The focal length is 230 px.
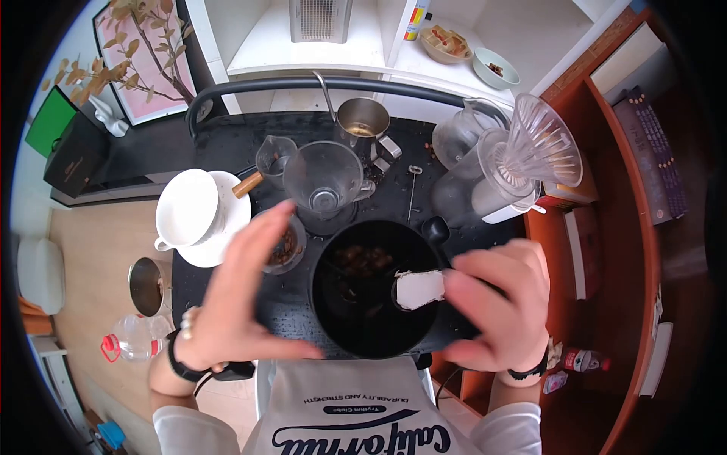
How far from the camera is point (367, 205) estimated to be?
34.0 cm

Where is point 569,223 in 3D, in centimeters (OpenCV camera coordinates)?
(59.7, -0.9, 50.1)

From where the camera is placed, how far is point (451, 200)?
355 mm

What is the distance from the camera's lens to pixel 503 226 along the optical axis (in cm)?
40.5

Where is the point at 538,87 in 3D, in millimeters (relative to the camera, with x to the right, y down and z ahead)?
(393, -320, 357)

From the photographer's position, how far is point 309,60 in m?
0.374

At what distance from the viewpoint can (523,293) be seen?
94 mm

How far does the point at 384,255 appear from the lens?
0.633ft

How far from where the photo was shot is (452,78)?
426mm

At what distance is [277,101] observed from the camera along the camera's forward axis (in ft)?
2.428

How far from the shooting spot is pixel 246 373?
0.186 metres

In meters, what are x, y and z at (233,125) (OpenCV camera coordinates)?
(-0.243, -0.182, 0.339)
